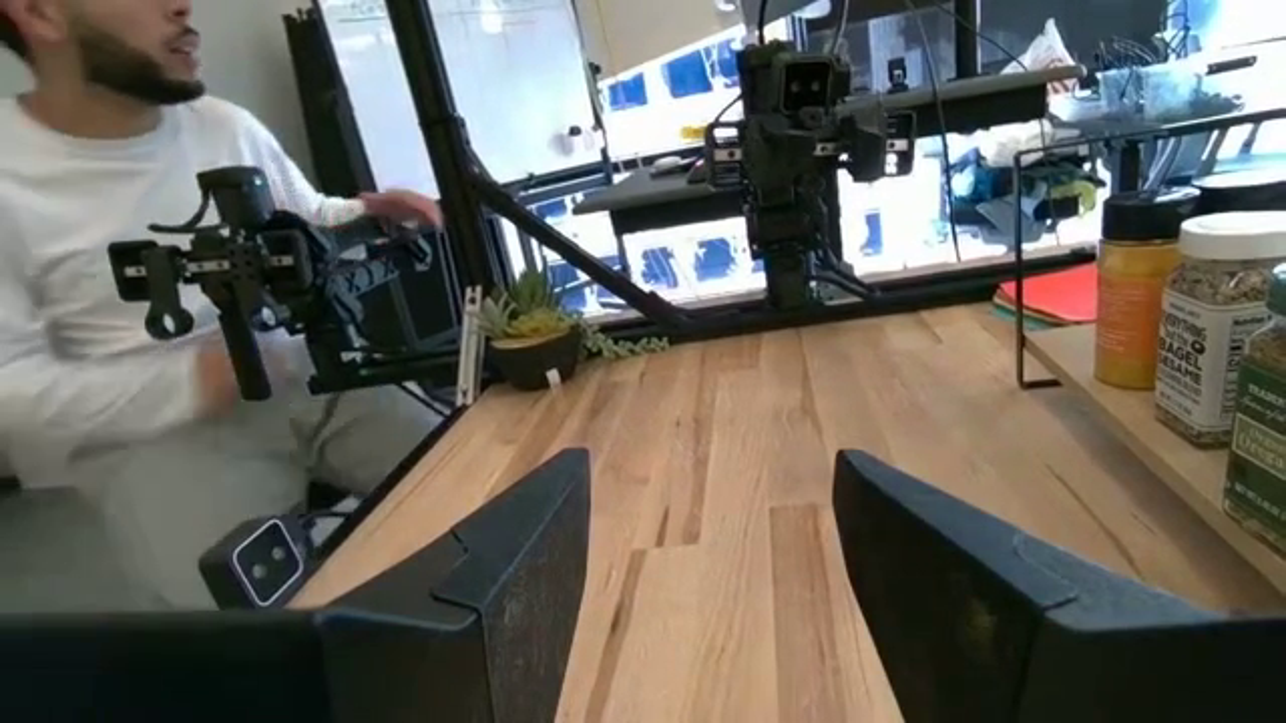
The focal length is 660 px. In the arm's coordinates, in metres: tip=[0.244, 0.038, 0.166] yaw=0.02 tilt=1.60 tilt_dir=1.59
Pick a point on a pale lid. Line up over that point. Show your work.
Pale lid: pixel (1226, 237)
Going straight down, the gripper lands: below the picture
Error right in the picture ~ 0.248 m
Error up in the picture ~ 0.202 m
Picture right, in the arm's axes = (cos(yaw), sin(yaw)) = (cos(0.02), sin(0.02)) = (1.000, 0.020)
Picture up, in the arm's axes = (-sin(yaw), cos(yaw)) = (-0.020, 1.000)
Move = error right * picture right + error up * picture up = 0.248 * (1.000, 0.020) + 0.202 * (-0.020, 1.000) = (0.244, 0.207) m
Goal = tip + move = (0.244, 0.038) + (0.244, 0.207) = (0.488, 0.245) m
Distance to move = sqrt(0.244**2 + 0.207**2) = 0.320 m
Lined up already (within 0.02 m)? 0.320 >= 0.02, so no
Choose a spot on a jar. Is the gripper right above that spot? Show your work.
Jar: pixel (1146, 213)
Going straight down, the gripper lands: below the picture
Error right in the picture ~ 0.259 m
Error up in the picture ~ 0.271 m
Picture right, in the arm's axes = (cos(yaw), sin(yaw)) = (cos(0.02), sin(0.02)) = (1.000, 0.020)
Picture up, in the arm's axes = (-sin(yaw), cos(yaw)) = (-0.020, 1.000)
Move = error right * picture right + error up * picture up = 0.259 * (1.000, 0.020) + 0.271 * (-0.020, 1.000) = (0.254, 0.276) m
Goal = tip + move = (0.244, 0.038) + (0.254, 0.276) = (0.498, 0.314) m
Distance to move = sqrt(0.254**2 + 0.276**2) = 0.375 m
Lined up (within 0.02 m)? 0.375 >= 0.02, so no
